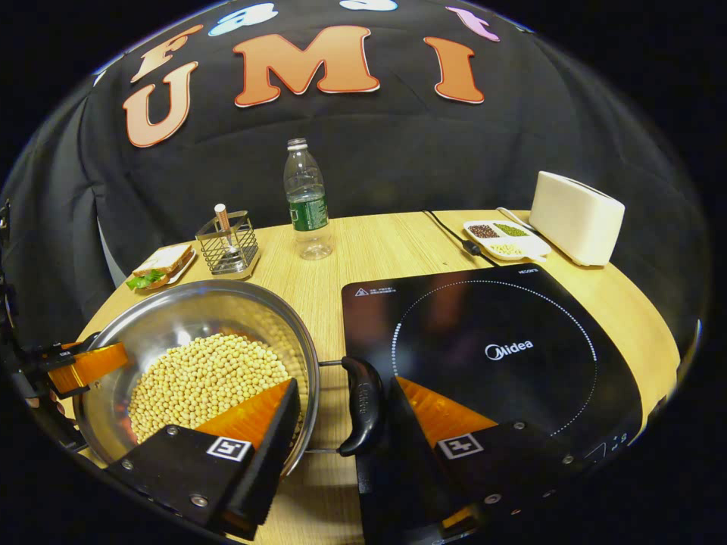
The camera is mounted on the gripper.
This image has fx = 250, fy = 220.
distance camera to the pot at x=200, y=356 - 0.199 m
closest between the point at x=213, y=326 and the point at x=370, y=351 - the point at x=370, y=351
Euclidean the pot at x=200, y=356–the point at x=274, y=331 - 0.102 m
